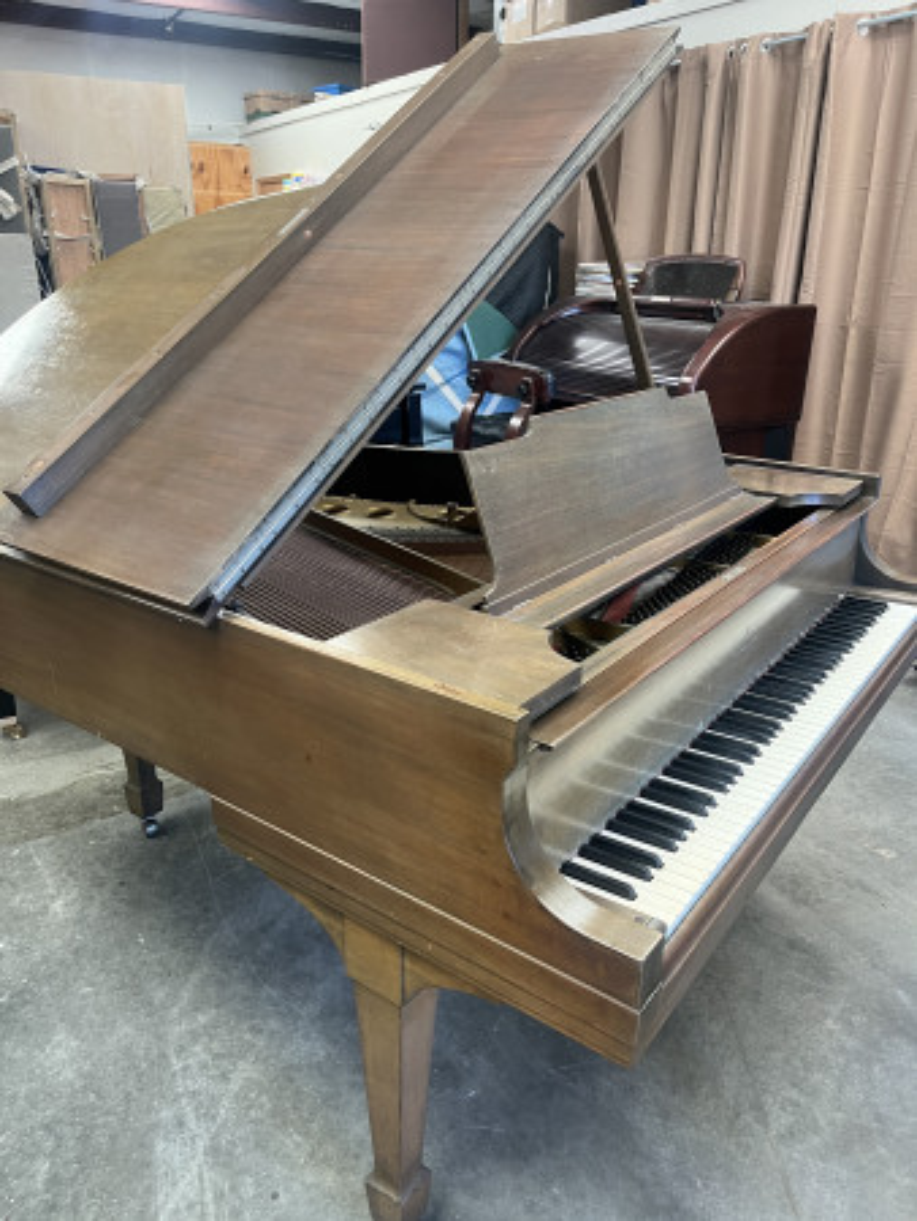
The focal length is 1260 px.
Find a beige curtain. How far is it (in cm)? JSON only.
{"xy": [771, 158], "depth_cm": 477.1}
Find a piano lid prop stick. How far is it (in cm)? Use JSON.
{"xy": [619, 280], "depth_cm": 299.3}
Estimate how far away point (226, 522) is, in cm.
218.7
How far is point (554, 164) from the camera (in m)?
2.338
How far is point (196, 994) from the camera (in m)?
2.826
